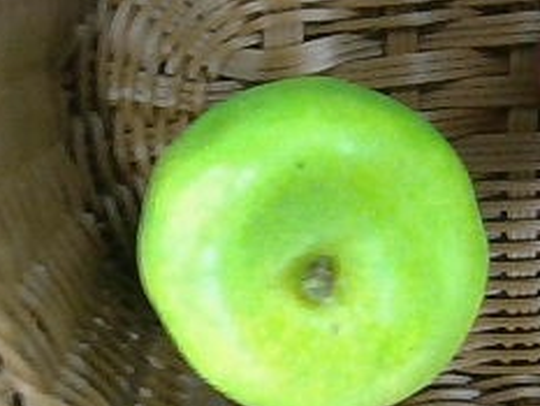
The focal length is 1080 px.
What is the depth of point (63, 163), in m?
0.300
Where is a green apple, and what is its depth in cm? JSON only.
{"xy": [311, 230], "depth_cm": 23.5}
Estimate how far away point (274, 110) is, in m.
0.238
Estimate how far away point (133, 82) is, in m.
0.297
